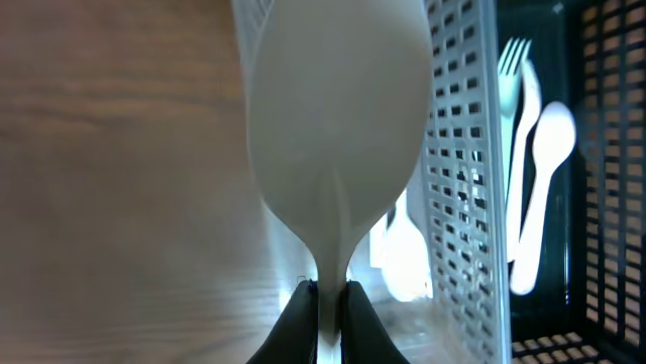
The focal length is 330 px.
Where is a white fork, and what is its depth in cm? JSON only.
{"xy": [517, 49], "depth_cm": 24.6}
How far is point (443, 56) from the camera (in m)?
0.203
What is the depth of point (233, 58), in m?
0.241
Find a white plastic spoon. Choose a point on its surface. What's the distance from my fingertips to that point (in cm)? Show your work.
Where the fingertips would meet: pixel (322, 299), depth: about 9.5 cm
White plastic spoon: pixel (530, 80), depth: about 25.0 cm
Ahead = object depth - fingertip depth = 25.0 - 9.5 = 15.5 cm
Right of the fingertips: about 15.8 cm
Down from the fingertips: about -11.2 cm
Distance = sqrt(ahead^2 + right^2 + down^2) = sqrt(15.5^2 + 15.8^2 + (-11.2)^2) = 24.8 cm
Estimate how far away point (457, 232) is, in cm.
22.1
